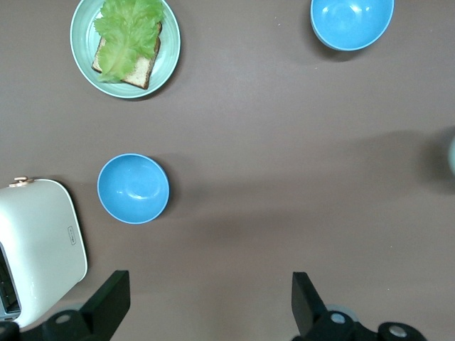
* **the toaster forward distance from tips along the tool axis (cm):** 29.1
* **L/R offset from the jaws to the toaster (cm):** left by 30.6
